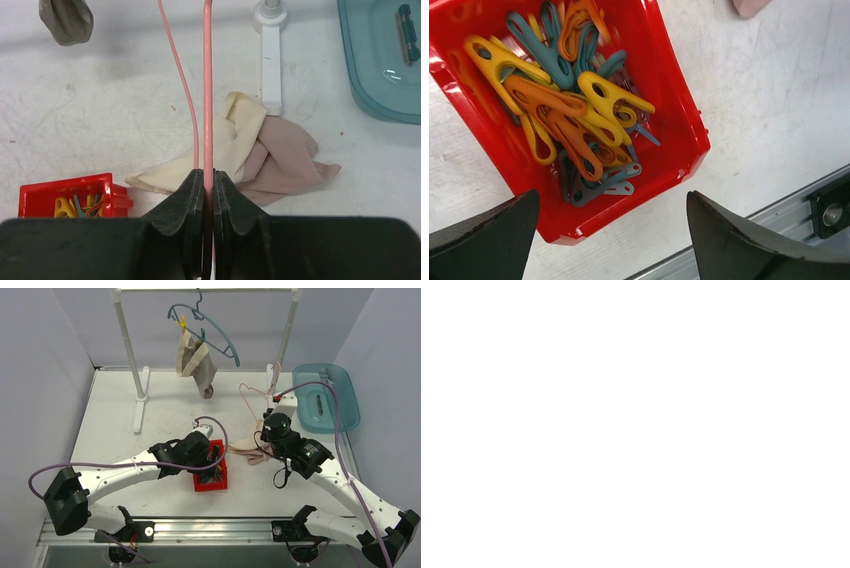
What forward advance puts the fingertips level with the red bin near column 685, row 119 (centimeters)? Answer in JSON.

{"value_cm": 5.3}

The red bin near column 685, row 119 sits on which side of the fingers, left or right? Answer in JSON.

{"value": "right"}

